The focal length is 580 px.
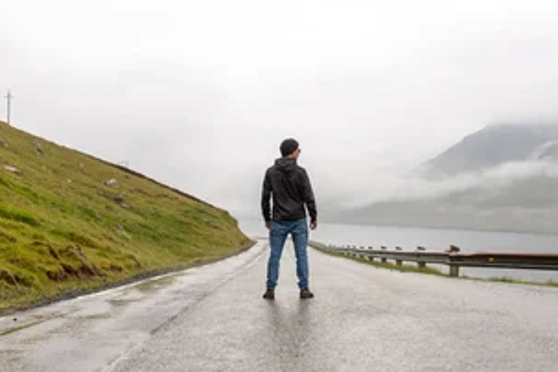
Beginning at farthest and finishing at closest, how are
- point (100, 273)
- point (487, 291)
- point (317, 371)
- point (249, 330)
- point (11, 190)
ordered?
1. point (11, 190)
2. point (100, 273)
3. point (487, 291)
4. point (249, 330)
5. point (317, 371)

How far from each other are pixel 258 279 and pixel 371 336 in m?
9.41

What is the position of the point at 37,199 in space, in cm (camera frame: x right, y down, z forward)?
(-1288, 80, 3079)

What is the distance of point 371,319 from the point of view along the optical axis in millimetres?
6632

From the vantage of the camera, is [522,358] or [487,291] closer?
[522,358]

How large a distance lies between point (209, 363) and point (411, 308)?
414 cm

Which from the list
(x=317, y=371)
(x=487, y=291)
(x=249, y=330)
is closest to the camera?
(x=317, y=371)

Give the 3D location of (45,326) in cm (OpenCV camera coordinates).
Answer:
(-274, 166, 668)

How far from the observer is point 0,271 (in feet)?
43.5

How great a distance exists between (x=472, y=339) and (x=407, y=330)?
73 centimetres

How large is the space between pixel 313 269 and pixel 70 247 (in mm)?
8306

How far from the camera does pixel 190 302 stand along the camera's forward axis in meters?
8.87

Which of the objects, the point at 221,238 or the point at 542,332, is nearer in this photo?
the point at 542,332

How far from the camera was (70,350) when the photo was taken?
200 inches

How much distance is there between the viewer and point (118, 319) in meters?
7.23

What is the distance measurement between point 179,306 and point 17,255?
8711 mm

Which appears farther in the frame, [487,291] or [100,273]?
[100,273]

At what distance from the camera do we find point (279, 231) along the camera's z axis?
915 centimetres

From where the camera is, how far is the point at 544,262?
15885 mm

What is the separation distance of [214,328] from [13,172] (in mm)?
39083

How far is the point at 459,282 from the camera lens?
45.6 feet

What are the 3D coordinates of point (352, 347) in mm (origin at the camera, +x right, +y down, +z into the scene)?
(646, 1421, 4982)

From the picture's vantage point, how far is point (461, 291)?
10611 millimetres
